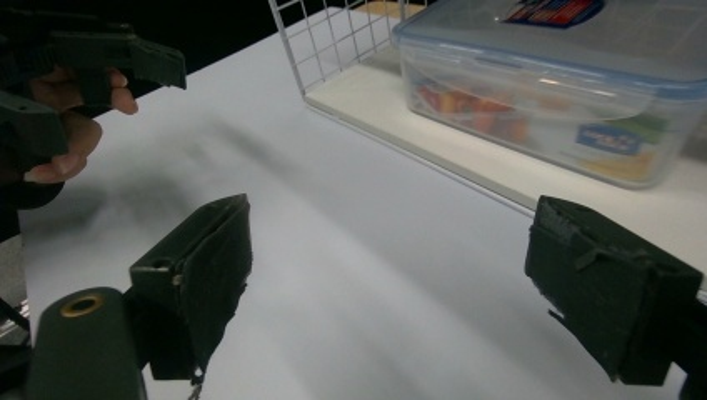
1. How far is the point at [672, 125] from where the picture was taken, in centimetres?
17.0 centimetres
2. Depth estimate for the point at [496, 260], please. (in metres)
0.206 metres
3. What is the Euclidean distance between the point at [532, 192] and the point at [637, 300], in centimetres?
16.8 centimetres
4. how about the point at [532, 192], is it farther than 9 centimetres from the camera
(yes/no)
yes
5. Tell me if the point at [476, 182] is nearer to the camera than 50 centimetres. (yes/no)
yes
